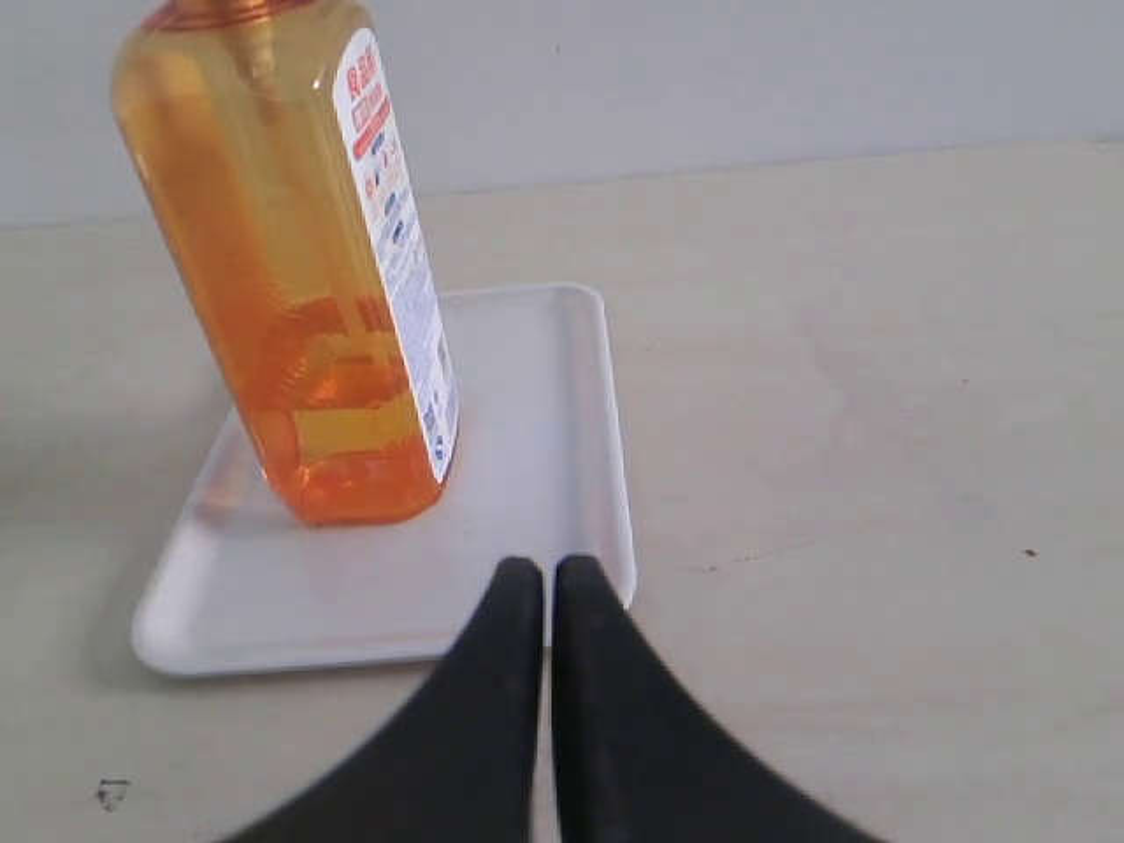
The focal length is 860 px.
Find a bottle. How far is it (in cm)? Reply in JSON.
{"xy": [252, 104], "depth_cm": 27.5}
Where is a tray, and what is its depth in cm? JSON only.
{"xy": [255, 592], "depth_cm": 35.5}
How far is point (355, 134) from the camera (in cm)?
29.5
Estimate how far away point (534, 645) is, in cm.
9.2
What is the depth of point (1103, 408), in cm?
39.4
